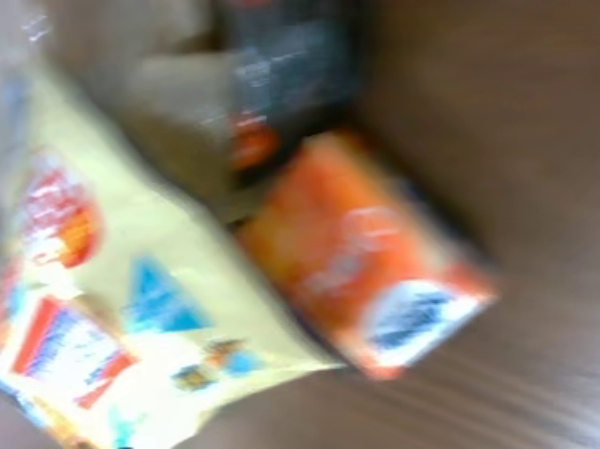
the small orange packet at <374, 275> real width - 3 inches
